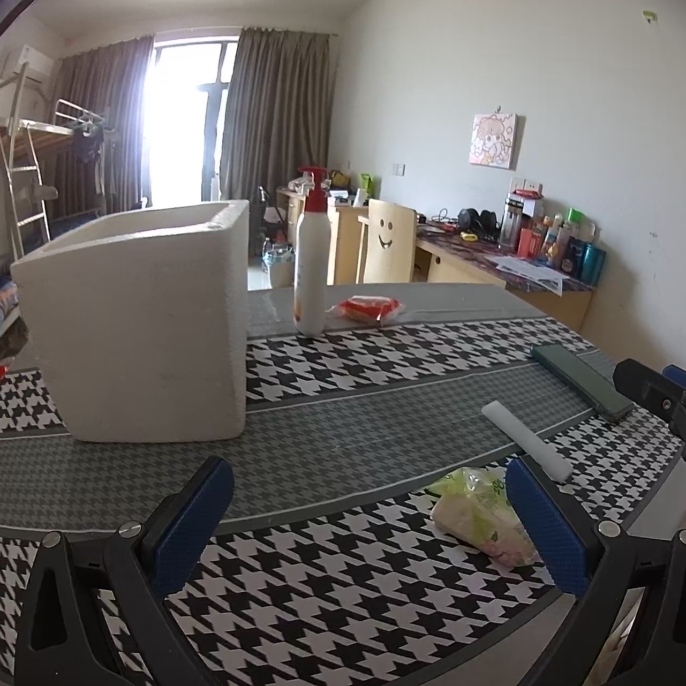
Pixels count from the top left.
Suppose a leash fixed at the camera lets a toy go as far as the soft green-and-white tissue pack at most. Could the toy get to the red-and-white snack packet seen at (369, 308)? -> No.
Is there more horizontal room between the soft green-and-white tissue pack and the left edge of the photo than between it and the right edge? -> Yes.
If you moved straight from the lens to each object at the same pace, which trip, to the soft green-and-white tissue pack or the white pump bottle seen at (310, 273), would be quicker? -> The soft green-and-white tissue pack.
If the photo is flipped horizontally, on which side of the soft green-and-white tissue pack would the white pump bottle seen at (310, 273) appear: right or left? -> Right.
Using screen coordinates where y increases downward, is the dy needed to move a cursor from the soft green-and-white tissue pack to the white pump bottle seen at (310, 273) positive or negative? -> Negative.
